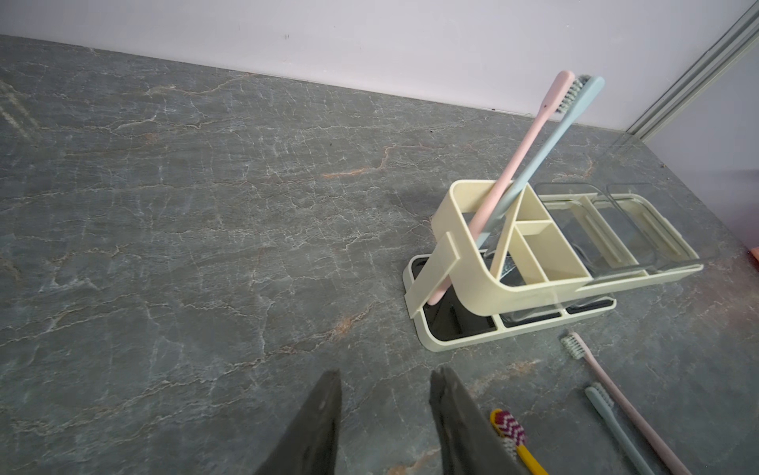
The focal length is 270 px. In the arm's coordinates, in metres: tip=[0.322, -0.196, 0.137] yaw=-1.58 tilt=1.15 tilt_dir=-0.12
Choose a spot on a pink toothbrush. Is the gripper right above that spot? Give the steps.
Pink toothbrush: pixel (517, 158)
Going straight down, the gripper lands at: (340, 422)
Gap right in the picture ~ 0.092 m
Gap up in the picture ~ 0.131 m
Picture right, in the arm's axes = (cos(yaw), sin(yaw)) = (cos(-1.58), sin(-1.58)) = (-0.009, -1.000)
Picture up, in the arm's axes = (-sin(yaw), cos(yaw)) = (1.000, -0.009)
Move = gap right * picture right + gap up * picture up = 0.092 * (-0.009, -1.000) + 0.131 * (1.000, -0.009) = (0.130, -0.093) m
New position = tip + move = (0.322, -0.196) + (0.130, -0.093) = (0.452, -0.289) m
Length of the move = sqrt(0.130**2 + (-0.093)**2) = 0.160 m
Lined up (within 0.02 m)? 0.160 >= 0.02, so no
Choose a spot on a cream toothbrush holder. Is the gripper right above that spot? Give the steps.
Cream toothbrush holder: pixel (533, 293)
Going straight down, the gripper lands at: (340, 422)
Gap right in the picture ~ 0.092 m
Gap up in the picture ~ 0.049 m
Picture right, in the arm's axes = (cos(yaw), sin(yaw)) = (cos(-1.58), sin(-1.58)) = (-0.009, -1.000)
Picture up, in the arm's axes = (-sin(yaw), cos(yaw)) = (1.000, -0.009)
Move = gap right * picture right + gap up * picture up = 0.092 * (-0.009, -1.000) + 0.049 * (1.000, -0.009) = (0.048, -0.092) m
New position = tip + move = (0.322, -0.196) + (0.048, -0.092) = (0.370, -0.288) m
Length of the move = sqrt(0.048**2 + (-0.092)**2) = 0.104 m
Lined up (within 0.02 m)? 0.104 >= 0.02, so no
